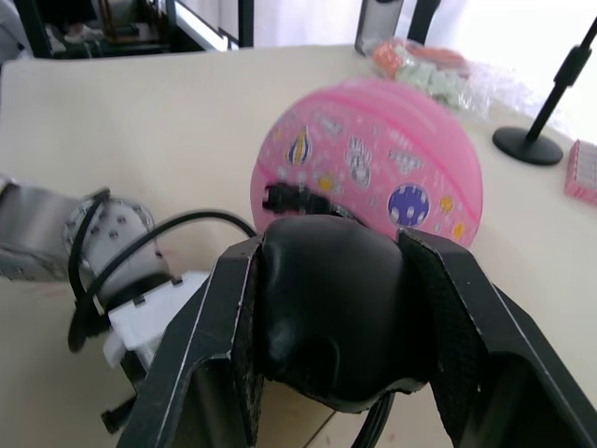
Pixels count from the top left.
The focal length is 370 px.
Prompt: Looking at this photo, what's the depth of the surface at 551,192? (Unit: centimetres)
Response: Around 48.9 cm.

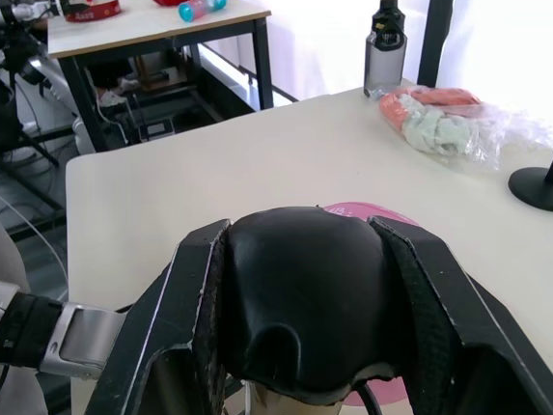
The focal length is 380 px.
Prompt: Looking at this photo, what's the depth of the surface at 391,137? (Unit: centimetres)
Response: Around 73.4 cm.

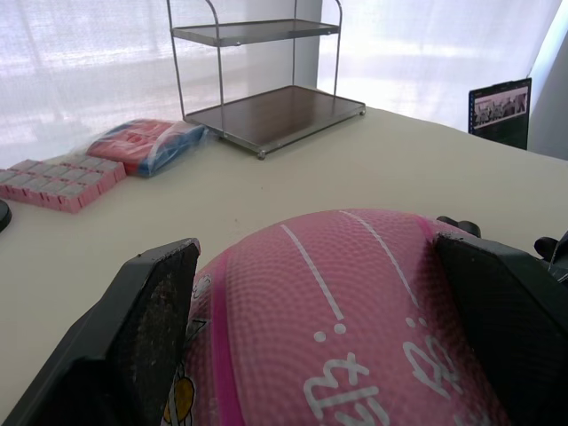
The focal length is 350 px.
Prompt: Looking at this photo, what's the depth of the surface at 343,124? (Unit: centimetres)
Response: Around 66.0 cm.

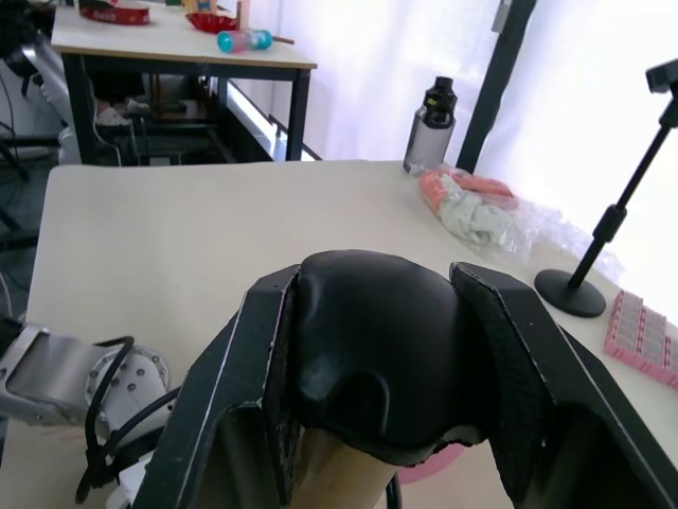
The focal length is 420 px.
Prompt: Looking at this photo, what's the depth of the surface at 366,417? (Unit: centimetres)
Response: Around 6.5 cm.

